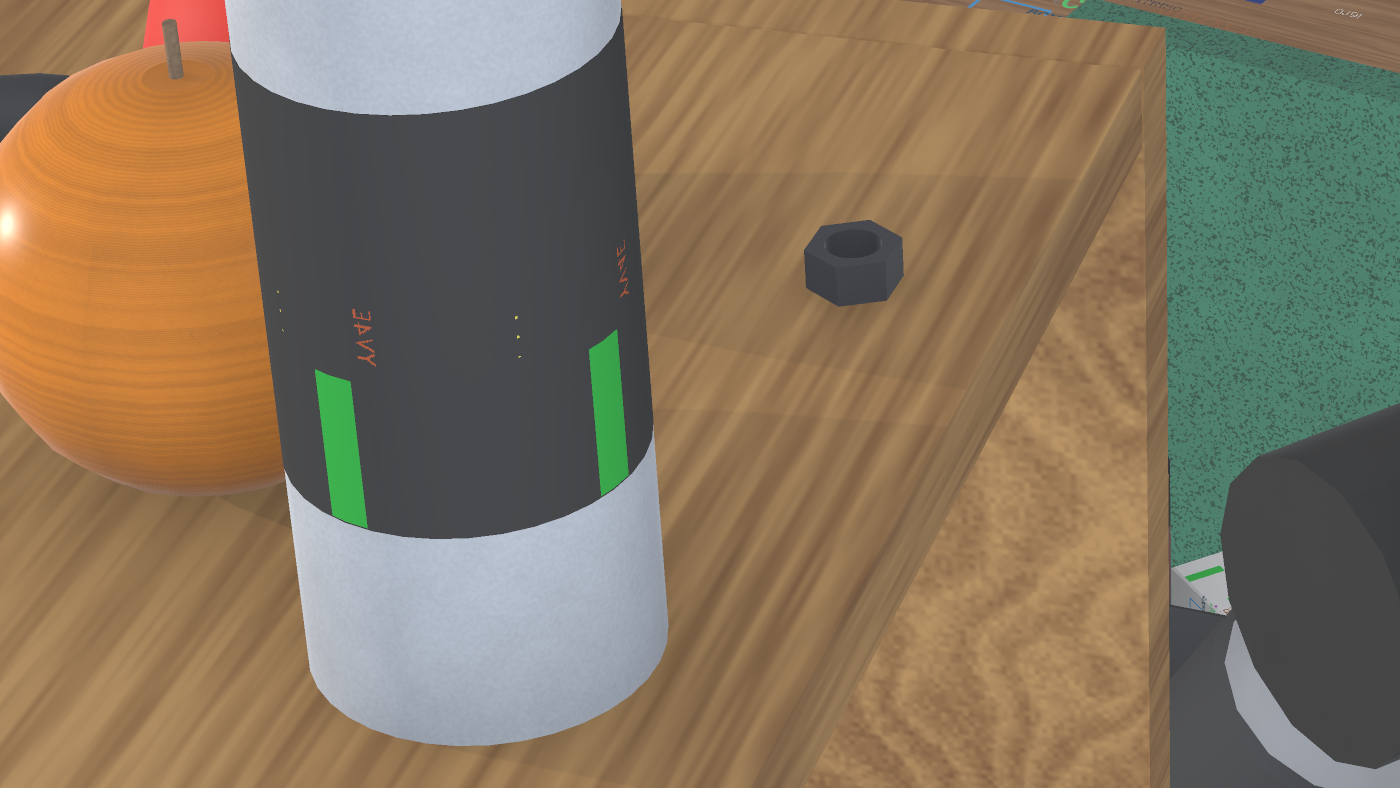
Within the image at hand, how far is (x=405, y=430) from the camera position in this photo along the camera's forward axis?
2.299 feet

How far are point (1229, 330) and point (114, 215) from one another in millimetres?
978

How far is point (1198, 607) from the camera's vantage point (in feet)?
5.411

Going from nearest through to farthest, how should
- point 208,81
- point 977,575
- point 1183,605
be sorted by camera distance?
1. point 208,81
2. point 977,575
3. point 1183,605

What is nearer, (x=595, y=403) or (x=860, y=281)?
(x=595, y=403)

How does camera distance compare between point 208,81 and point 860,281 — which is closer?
point 208,81

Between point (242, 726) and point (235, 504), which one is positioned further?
point (235, 504)

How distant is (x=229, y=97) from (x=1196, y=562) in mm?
939

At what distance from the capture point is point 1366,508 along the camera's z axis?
1131 millimetres

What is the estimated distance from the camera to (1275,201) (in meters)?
1.647

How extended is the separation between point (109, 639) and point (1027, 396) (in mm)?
265

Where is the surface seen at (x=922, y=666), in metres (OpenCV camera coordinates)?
(0.049, 0.060, 1.011)

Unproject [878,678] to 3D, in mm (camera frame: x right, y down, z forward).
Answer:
(40, 63, 1017)

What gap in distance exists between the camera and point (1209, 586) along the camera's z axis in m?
1.649

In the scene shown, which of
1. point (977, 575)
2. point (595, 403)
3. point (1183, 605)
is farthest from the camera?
point (1183, 605)

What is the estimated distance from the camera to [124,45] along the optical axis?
3.114 ft

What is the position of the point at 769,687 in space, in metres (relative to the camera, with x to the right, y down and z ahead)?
(0.011, 0.048, 0.741)

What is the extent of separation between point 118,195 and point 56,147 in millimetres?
18

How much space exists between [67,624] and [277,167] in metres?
0.117

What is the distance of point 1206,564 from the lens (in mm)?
1661

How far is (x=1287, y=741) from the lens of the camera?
120.5 cm

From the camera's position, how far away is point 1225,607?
1637 mm

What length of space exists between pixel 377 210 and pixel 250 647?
0.355ft
